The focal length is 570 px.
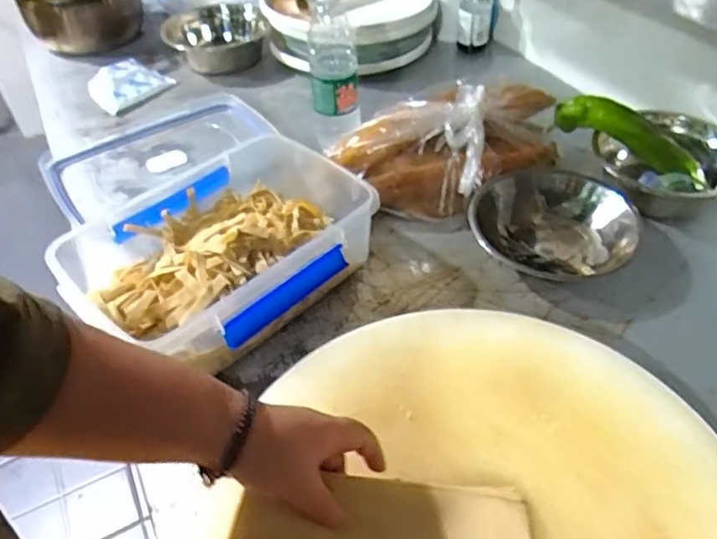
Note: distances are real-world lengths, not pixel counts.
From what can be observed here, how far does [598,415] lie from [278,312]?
1.003 feet

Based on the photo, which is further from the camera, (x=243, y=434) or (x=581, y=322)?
(x=581, y=322)

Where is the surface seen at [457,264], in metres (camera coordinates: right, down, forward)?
(0.119, -0.005, 0.685)

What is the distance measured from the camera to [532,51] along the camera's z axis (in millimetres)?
1013

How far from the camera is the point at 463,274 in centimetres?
66.5

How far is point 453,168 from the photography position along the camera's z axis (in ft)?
2.35

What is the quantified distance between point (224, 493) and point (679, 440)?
37.8 cm

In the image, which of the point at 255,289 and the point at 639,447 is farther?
the point at 255,289

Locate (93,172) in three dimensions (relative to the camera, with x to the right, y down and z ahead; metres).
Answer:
(-0.383, -0.141, 0.849)

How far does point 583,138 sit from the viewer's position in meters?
0.81

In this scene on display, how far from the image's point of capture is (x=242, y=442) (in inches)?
13.83

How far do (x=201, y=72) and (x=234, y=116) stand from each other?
16.7 cm

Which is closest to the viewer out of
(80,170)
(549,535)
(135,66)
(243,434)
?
(243,434)

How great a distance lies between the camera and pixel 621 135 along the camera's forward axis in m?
0.74

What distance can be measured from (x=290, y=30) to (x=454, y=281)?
607 millimetres

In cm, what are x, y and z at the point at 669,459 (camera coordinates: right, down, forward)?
(24.3, 14.8, 44.0)

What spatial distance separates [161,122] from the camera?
92.1 cm

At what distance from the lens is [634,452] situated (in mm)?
448

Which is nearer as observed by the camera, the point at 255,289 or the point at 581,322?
the point at 255,289

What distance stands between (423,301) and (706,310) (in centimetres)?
30.2

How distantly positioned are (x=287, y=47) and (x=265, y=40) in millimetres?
39

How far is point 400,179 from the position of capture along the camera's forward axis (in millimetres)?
717

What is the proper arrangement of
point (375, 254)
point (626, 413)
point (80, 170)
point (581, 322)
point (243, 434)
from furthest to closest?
point (80, 170), point (375, 254), point (581, 322), point (626, 413), point (243, 434)
